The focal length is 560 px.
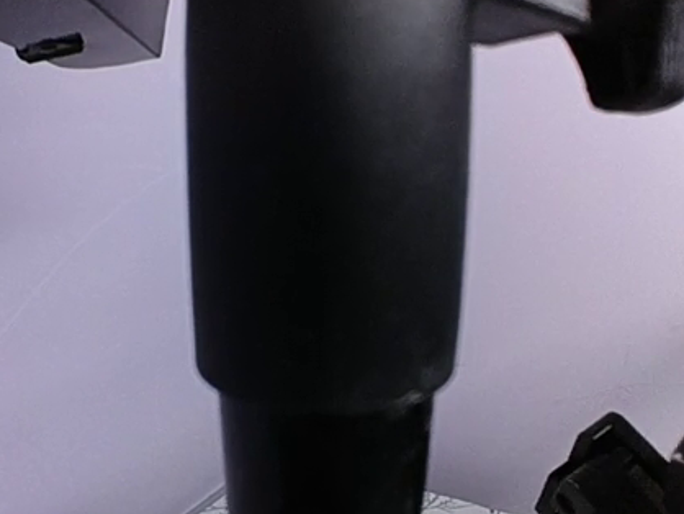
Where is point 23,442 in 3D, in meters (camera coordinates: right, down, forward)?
(-0.264, 0.154, 0.394)

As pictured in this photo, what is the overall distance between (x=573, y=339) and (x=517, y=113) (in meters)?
0.248

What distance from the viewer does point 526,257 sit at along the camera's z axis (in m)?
0.577

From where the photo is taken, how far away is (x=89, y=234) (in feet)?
1.470

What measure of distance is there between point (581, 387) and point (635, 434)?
1.564ft

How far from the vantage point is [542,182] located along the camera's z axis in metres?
0.555

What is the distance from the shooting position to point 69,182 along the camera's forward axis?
0.423m

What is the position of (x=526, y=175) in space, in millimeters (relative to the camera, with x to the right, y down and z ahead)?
(194, -85, 562)

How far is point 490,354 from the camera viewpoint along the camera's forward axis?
0.615 meters

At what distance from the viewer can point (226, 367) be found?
4.2 centimetres

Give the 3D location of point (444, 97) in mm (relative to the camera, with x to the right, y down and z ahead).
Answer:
(7, -12, 39)

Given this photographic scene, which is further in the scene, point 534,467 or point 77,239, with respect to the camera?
point 534,467

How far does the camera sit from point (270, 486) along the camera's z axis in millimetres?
44

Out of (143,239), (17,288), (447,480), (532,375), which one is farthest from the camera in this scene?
(447,480)

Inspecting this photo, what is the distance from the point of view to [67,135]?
41.6 centimetres

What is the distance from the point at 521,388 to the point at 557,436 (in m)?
0.073

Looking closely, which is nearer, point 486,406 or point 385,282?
point 385,282

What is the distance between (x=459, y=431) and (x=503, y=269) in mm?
209

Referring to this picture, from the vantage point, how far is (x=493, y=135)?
57.0 cm

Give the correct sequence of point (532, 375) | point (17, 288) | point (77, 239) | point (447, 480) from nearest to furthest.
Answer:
point (17, 288), point (77, 239), point (532, 375), point (447, 480)

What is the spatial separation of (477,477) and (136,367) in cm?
42.7

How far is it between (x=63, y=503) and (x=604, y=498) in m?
0.470
